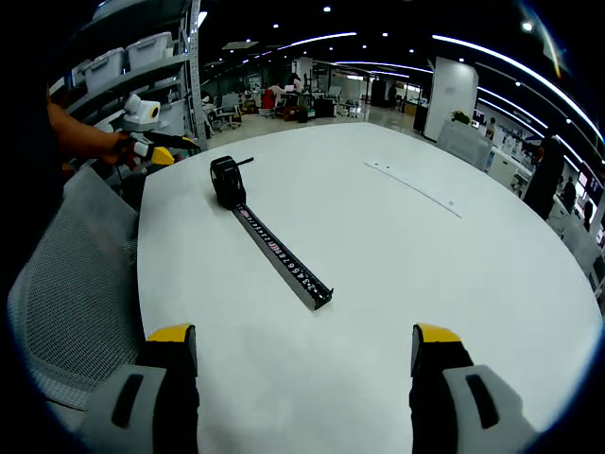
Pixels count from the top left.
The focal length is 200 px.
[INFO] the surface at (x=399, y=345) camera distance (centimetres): 17.4
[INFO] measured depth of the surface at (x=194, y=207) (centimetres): 35.8
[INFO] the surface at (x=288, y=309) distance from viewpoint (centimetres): 21.1
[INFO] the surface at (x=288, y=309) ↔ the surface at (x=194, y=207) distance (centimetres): 28.9
